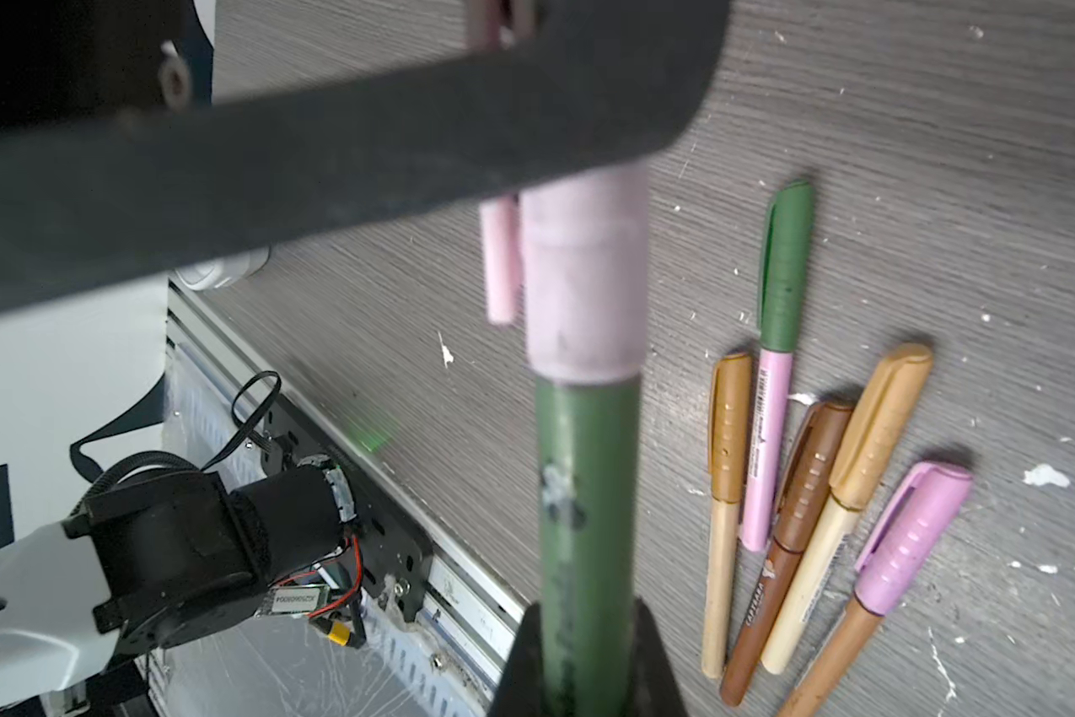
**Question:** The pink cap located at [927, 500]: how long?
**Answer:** 57mm

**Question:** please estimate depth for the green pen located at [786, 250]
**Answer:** 205mm

